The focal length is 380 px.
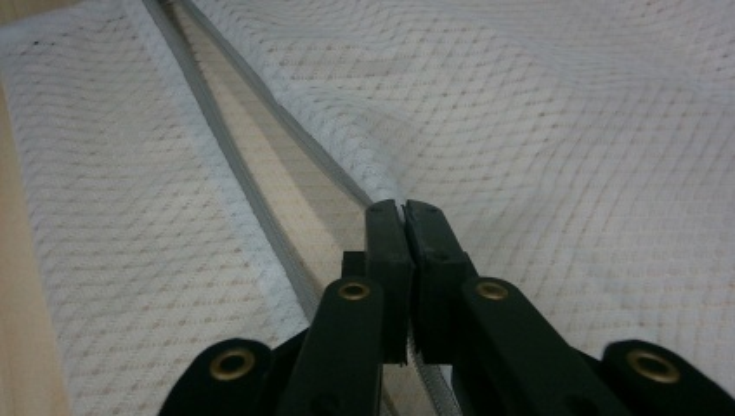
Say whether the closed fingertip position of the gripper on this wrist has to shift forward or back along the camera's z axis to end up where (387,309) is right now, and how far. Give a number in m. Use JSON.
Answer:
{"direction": "back", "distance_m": 0.033}

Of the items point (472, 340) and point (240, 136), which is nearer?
point (472, 340)

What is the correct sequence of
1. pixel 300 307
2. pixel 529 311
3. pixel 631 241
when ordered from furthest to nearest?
pixel 631 241
pixel 300 307
pixel 529 311

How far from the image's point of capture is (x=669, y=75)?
16.6cm

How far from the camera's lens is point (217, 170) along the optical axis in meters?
0.150

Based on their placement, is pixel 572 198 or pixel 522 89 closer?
pixel 572 198

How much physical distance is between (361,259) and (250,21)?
14.7cm

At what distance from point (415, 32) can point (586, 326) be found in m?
0.144

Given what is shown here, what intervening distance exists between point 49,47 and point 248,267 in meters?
0.155

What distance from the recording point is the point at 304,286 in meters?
0.127

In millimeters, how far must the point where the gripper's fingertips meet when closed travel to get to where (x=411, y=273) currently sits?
35

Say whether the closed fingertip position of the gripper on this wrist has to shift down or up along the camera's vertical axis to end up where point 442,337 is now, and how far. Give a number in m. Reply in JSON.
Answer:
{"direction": "down", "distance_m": 0.021}

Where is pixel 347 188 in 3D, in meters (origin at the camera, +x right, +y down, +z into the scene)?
(-0.007, -0.007, 0.140)

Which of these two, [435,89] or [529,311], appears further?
[435,89]

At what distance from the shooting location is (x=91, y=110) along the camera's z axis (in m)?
0.165

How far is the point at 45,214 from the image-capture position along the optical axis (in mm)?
143

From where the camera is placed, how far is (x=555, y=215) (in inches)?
5.47

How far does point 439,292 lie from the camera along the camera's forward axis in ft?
0.254

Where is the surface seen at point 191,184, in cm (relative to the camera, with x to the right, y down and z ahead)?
(-6.9, -0.9, 14.7)

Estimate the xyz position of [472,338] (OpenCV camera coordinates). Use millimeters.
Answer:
(18, 23, 66)

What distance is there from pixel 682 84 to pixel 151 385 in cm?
23.6

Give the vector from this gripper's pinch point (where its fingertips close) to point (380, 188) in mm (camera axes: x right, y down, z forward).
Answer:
(-4, -13, 13)

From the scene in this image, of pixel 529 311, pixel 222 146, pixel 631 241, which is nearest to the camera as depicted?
pixel 529 311

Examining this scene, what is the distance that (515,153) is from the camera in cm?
15.1

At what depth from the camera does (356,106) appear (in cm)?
16.0

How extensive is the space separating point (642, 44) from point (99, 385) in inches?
10.18

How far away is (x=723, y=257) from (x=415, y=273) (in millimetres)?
124
